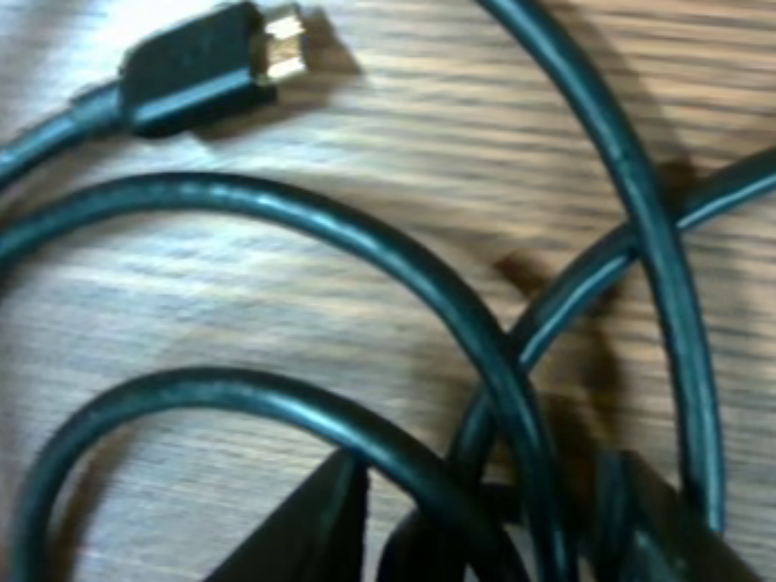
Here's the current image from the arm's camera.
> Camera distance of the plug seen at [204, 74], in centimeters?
Roughly 9.5 cm
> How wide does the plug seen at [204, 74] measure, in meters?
Roughly 0.014 m
